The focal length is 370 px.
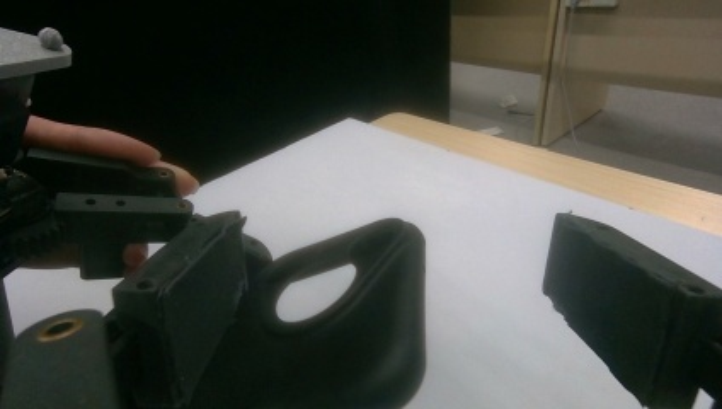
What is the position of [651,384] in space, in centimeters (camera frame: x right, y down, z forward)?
(5.3, 3.3, 6.7)

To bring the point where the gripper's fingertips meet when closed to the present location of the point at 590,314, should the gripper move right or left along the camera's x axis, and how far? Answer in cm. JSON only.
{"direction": "right", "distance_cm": 4.2}

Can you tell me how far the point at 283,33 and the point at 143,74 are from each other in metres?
0.471

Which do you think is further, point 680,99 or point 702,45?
point 680,99

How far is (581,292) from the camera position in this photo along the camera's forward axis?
0.276ft

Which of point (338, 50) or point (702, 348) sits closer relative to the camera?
point (702, 348)

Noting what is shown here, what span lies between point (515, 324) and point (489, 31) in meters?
1.722

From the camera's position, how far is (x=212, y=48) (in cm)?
102.3

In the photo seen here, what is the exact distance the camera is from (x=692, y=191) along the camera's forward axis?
1.170 feet

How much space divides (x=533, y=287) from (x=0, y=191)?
29.2 centimetres

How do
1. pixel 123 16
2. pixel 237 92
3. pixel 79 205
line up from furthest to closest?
pixel 237 92 > pixel 123 16 > pixel 79 205

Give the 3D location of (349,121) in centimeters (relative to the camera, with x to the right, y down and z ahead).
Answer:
(-1.7, -12.8, 57.0)

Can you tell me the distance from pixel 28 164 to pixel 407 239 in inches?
5.72

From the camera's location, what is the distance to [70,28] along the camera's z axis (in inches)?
29.98

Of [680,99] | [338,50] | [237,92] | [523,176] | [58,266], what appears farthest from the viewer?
[680,99]

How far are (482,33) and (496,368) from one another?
1774 mm

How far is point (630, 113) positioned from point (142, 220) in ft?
7.512

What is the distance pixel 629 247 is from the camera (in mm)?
77

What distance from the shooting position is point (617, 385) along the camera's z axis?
0.664 ft

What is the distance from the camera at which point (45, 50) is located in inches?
4.35

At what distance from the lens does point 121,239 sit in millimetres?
151

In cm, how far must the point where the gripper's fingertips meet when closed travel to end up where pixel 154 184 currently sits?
11.7

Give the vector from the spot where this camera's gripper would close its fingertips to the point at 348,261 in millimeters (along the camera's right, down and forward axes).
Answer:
(-14, 16, 33)

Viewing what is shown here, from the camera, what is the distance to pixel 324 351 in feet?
0.326

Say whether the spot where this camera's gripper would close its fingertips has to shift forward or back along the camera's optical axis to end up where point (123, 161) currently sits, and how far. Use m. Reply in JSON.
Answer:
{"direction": "forward", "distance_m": 0.050}

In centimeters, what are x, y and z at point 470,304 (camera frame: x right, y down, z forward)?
(7.8, 7.1, 26.3)

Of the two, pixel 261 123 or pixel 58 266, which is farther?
pixel 261 123
